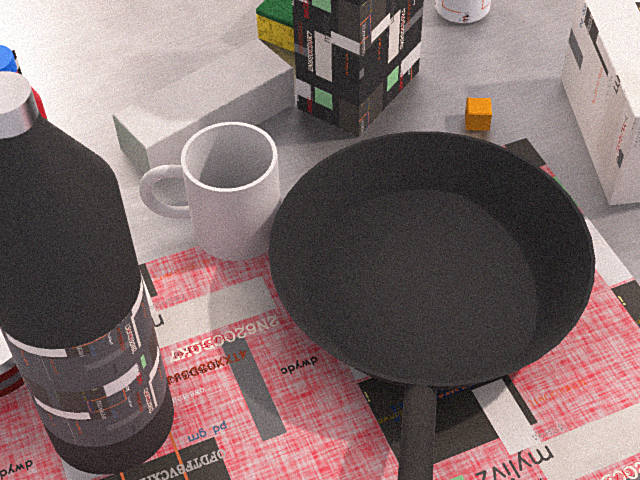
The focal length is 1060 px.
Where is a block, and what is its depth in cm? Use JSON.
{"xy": [204, 103], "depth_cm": 88.8}
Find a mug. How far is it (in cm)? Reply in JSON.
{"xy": [219, 210], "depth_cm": 78.8}
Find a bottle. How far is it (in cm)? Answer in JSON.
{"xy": [75, 295], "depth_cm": 56.7}
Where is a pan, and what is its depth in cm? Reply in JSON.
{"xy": [431, 267], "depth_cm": 82.1}
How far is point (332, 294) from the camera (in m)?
0.806
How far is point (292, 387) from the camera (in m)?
0.760
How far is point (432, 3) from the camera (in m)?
1.032
